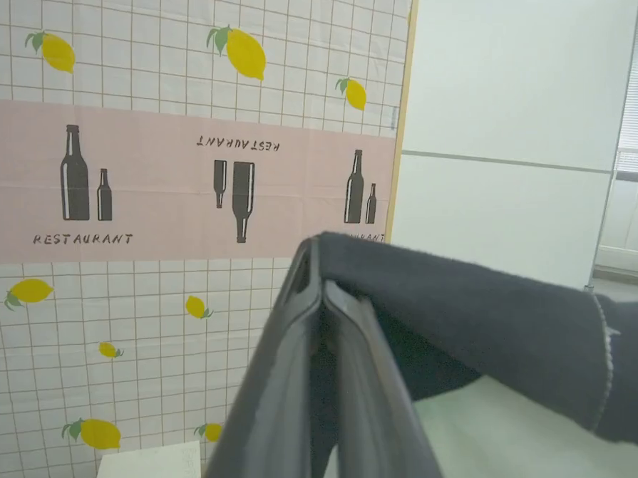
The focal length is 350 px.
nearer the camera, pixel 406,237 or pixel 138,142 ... Pixel 138,142
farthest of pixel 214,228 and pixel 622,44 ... Pixel 622,44
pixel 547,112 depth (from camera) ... 51.9 inches
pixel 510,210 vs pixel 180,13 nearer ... Pixel 180,13
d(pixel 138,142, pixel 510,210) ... 50.6 inches
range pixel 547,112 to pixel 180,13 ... 51.7 inches
